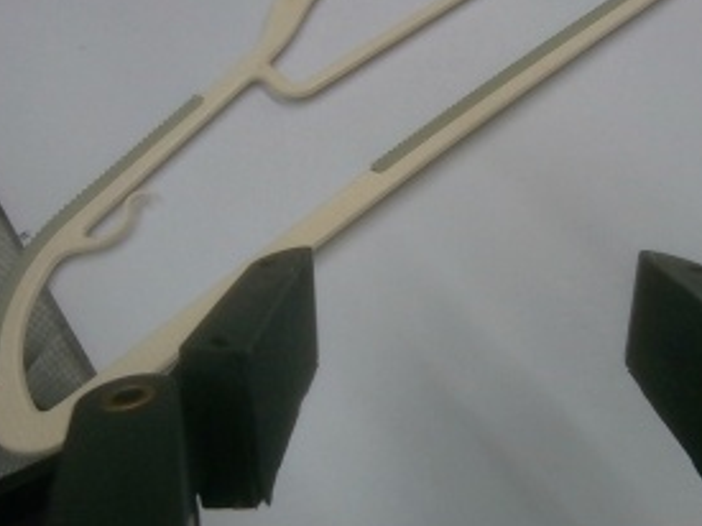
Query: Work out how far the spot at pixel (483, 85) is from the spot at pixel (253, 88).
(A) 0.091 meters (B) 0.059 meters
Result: A
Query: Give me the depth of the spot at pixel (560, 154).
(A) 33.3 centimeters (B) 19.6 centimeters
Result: B
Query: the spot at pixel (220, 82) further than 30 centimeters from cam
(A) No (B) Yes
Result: A
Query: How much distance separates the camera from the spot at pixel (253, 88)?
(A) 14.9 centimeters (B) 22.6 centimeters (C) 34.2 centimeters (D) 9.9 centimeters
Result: B
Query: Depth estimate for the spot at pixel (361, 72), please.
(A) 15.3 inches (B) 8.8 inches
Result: B
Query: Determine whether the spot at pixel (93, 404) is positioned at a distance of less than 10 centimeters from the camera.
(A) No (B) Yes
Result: B
